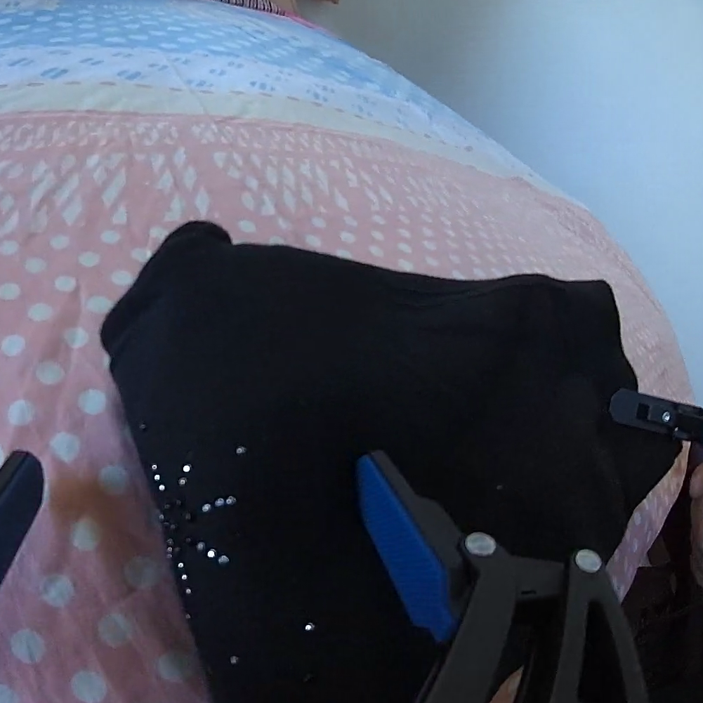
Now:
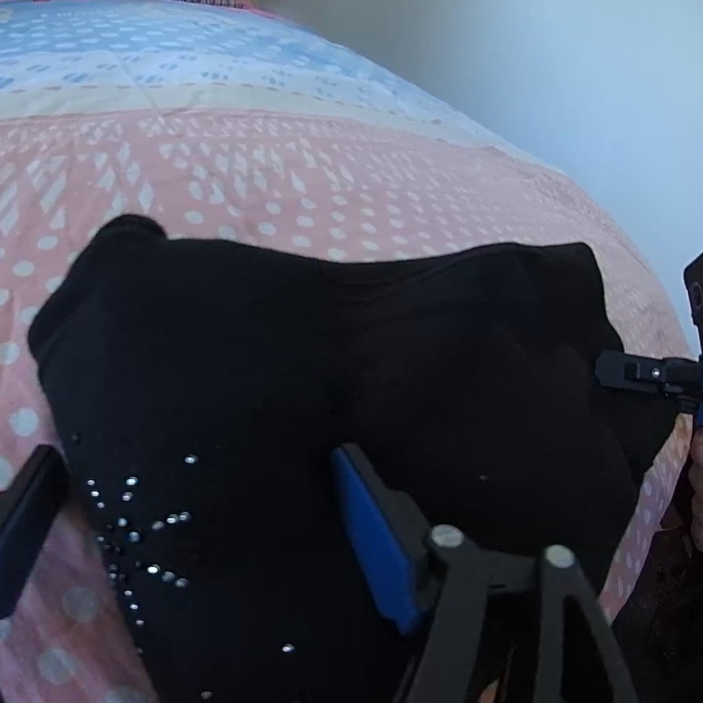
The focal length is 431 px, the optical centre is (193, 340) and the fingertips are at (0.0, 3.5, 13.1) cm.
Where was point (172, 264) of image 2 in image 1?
[235, 268]
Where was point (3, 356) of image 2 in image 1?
[72, 340]
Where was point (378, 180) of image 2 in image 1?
[414, 203]
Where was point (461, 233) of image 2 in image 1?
[488, 260]
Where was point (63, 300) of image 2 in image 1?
[139, 295]
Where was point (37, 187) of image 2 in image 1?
[98, 182]
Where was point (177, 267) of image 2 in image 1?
[240, 271]
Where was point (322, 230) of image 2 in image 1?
[363, 246]
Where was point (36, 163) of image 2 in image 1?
[96, 157]
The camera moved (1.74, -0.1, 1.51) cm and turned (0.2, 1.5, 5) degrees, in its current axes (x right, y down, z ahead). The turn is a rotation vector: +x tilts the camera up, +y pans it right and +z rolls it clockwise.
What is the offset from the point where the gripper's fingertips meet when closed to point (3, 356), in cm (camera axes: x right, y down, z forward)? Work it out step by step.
In image 1: (72, 340)
Lens distortion: too large to triangulate
Depth by eye ≈ 14.3 cm
Right of the camera ≈ -6.8 cm
Down from the camera ≈ 0.6 cm
From the fingertips = (right, down, depth) − fingertips = (-6.8, 0.6, 14.3) − (0.0, 3.5, 13.1) = (-6.8, -2.9, 1.2) cm
Between the fingers? no
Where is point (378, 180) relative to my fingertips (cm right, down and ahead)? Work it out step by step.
In image 1: (414, 203)
Lens distortion: too large to triangulate
Depth by eye ≈ 27.4 cm
Right of the camera ≈ 13.3 cm
Down from the camera ≈ -11.5 cm
From the fingertips = (right, down, depth) − fingertips = (13.3, -11.5, 27.4) − (0.0, 3.5, 13.1) = (13.3, -15.0, 14.3) cm
Between the fingers? no
